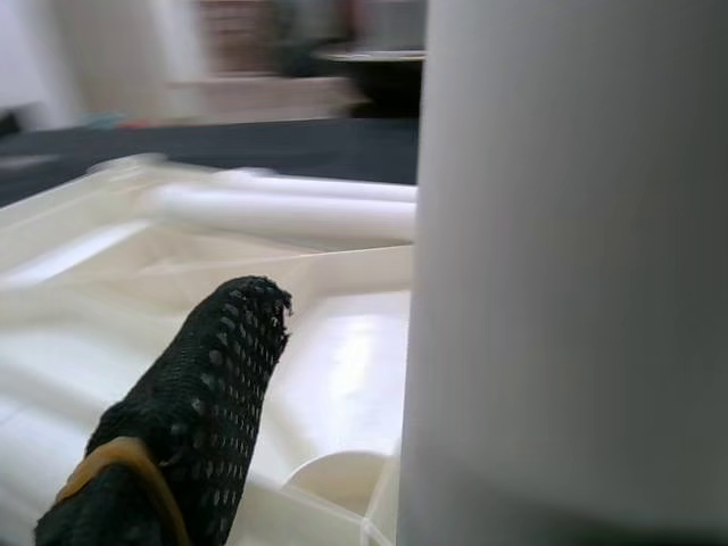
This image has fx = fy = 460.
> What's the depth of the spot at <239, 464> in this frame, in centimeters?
Roughly 6.8cm.
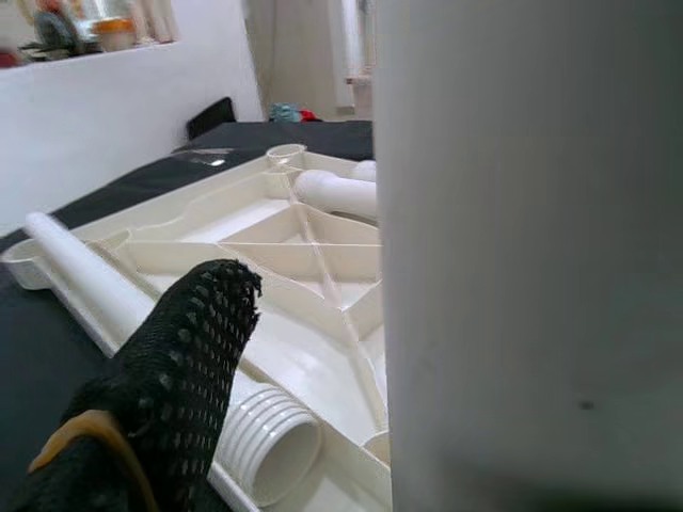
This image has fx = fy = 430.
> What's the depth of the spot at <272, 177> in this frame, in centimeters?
Roughly 45.1cm.
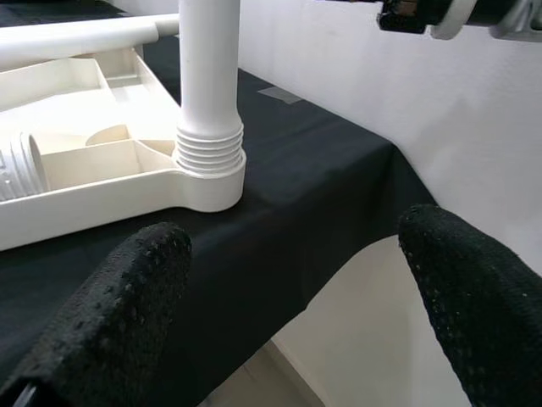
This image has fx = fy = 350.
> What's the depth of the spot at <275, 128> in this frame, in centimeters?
Roughly 38.7cm.
